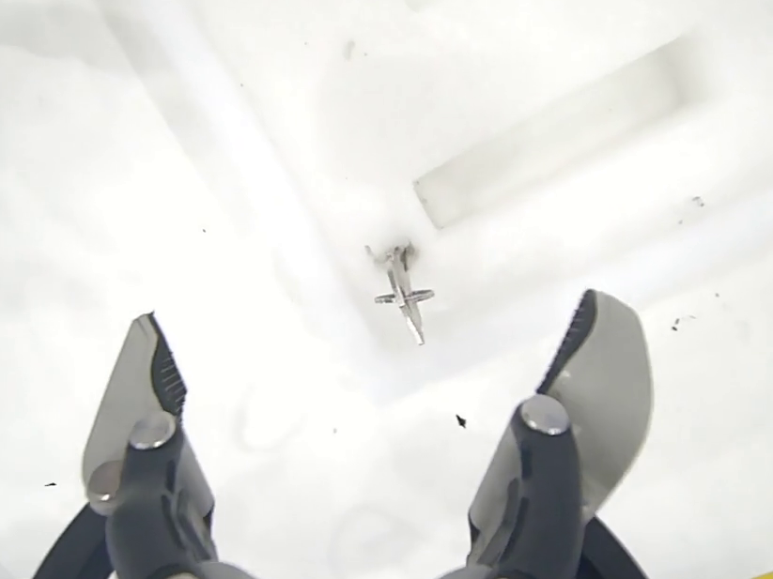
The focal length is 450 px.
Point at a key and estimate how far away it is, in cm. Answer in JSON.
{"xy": [405, 296], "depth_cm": 16.5}
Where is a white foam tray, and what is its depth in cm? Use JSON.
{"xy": [619, 109], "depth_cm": 13.6}
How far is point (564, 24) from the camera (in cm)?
13.1
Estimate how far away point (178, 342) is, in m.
0.226
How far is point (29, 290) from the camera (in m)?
0.230
